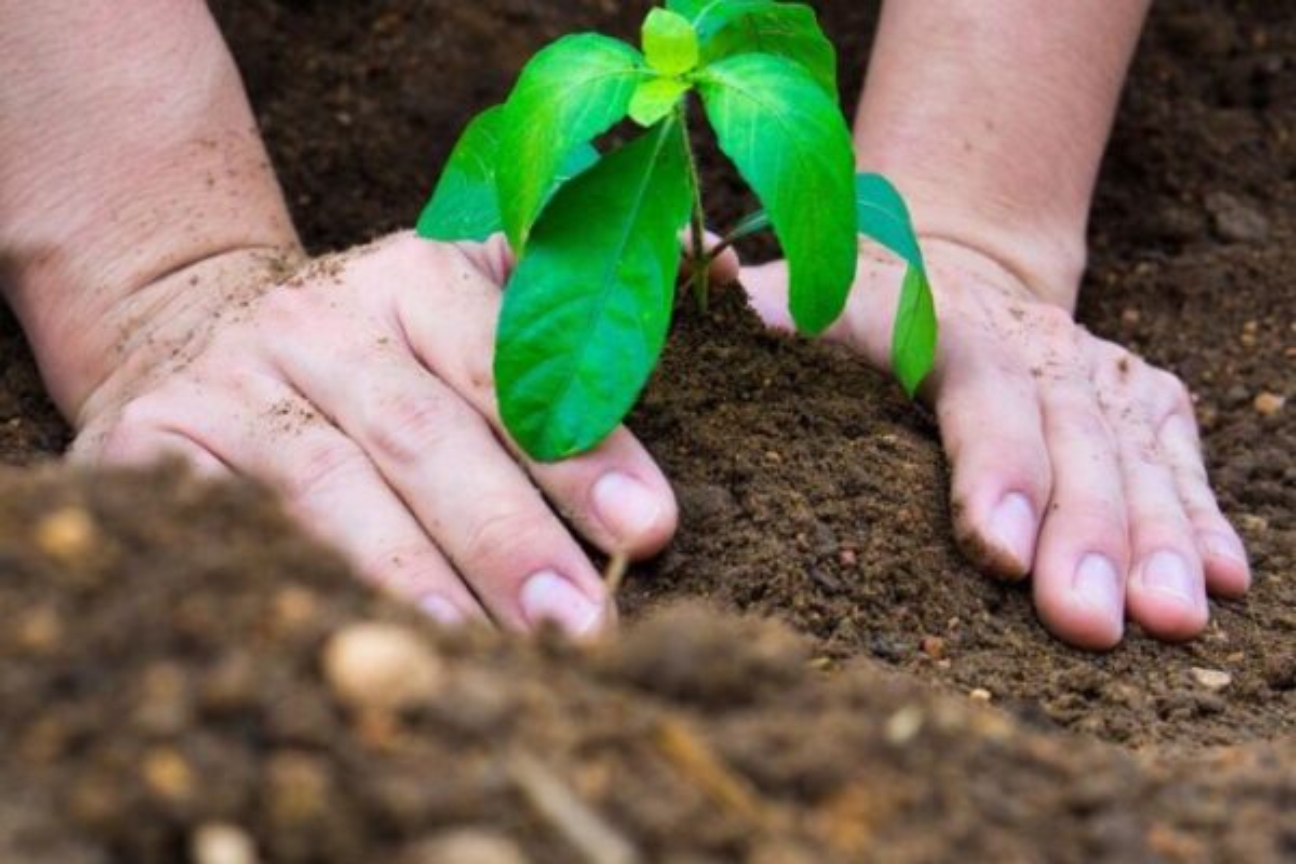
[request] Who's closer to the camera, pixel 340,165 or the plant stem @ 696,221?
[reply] It looks like the plant stem @ 696,221 is nearer.
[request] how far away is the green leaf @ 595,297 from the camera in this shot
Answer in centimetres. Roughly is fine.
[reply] Around 66 cm.
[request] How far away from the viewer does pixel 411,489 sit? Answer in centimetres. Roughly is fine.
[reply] Looks like 70 cm.
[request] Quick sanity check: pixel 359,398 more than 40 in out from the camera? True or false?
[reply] false
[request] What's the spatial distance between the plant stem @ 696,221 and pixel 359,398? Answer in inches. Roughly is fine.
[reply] About 4 in apart.
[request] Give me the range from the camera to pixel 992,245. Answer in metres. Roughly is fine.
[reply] Its depth is about 0.87 m.
